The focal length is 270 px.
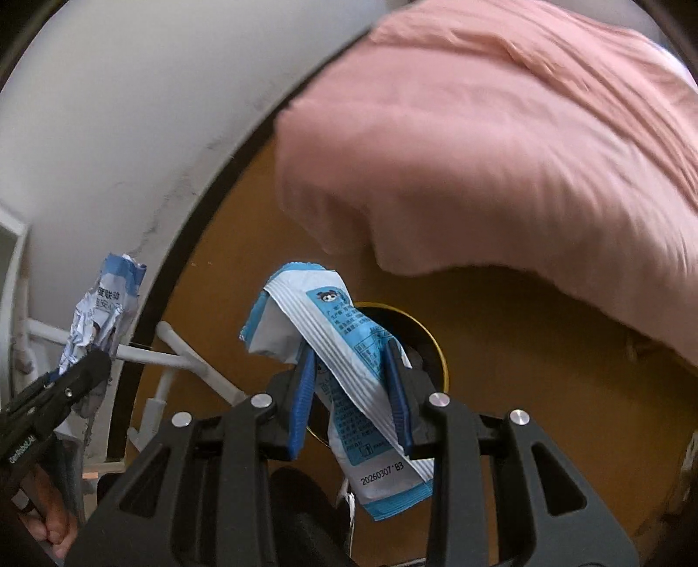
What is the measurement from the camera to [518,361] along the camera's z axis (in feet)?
1.676

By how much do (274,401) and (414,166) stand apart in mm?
270

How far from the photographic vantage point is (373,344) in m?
0.112

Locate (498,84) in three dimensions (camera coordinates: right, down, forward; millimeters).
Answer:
(252, -346, 306)

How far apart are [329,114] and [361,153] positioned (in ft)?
0.330

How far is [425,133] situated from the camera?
270 millimetres

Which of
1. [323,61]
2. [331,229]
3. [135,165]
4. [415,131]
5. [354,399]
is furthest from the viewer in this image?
[323,61]

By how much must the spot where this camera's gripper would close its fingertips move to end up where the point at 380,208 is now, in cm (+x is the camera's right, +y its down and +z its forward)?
(3.5, -13.2, 18.5)

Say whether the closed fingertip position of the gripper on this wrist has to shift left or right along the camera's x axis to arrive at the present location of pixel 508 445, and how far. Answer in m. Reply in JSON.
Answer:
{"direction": "right", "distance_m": 0.044}

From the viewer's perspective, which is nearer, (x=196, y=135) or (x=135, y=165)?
(x=135, y=165)

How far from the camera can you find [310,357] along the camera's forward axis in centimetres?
10.6

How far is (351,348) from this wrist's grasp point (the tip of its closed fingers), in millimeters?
23

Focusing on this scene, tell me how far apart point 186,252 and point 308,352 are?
997mm

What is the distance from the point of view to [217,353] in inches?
28.75

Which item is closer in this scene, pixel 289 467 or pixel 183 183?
pixel 289 467

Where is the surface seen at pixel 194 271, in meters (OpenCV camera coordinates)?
(-0.569, -0.057, 0.858)

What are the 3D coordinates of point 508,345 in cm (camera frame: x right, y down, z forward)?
(36.2, 13.3, 52.9)

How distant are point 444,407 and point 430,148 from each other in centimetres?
27.5

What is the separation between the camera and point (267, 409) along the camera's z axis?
7.3 cm

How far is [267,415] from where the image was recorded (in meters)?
0.072

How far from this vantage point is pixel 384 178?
0.285 meters

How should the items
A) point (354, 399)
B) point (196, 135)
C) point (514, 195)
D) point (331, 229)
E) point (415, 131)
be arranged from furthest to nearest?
point (196, 135), point (331, 229), point (415, 131), point (514, 195), point (354, 399)

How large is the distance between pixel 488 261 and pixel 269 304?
0.338 meters

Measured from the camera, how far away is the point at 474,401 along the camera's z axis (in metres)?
0.512

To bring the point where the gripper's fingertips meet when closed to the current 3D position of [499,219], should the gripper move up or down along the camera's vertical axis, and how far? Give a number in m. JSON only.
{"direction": "up", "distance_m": 0.113}

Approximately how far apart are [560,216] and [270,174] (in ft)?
3.095

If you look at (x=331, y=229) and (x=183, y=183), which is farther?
(x=183, y=183)
